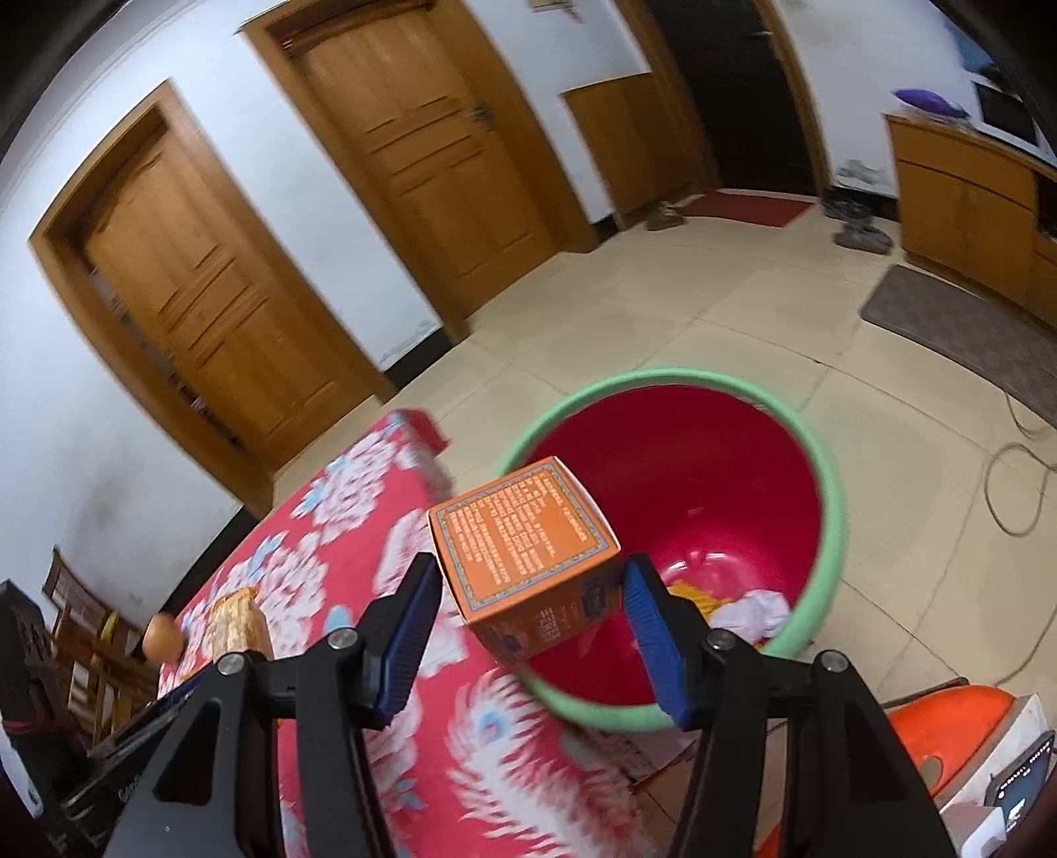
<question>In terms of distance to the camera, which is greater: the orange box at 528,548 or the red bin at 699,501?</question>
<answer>The red bin</answer>
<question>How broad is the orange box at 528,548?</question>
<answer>Approx. 1.9 inches</answer>
